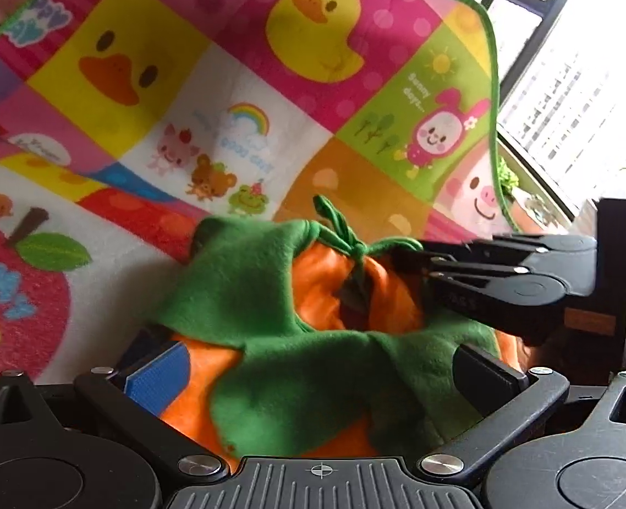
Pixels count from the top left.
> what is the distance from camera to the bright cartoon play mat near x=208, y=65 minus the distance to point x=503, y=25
-2.07 metres
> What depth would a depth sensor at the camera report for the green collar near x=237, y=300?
0.20 metres
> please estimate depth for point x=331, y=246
0.26 metres
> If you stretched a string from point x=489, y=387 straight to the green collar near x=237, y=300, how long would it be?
0.13 metres
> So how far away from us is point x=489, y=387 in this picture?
0.11 metres
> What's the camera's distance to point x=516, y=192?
2.06 metres
